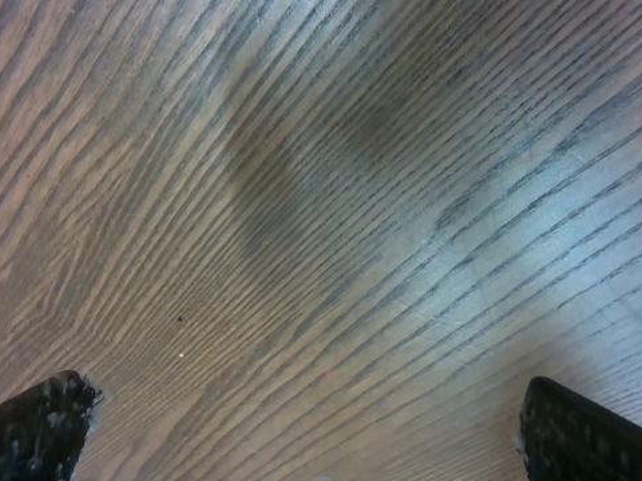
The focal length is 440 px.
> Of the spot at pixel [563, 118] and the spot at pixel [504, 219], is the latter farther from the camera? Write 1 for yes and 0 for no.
1
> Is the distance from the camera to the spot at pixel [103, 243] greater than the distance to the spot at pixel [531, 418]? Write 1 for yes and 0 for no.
1
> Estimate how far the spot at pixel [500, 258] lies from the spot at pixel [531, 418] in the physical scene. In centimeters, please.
It's about 8.0 cm.
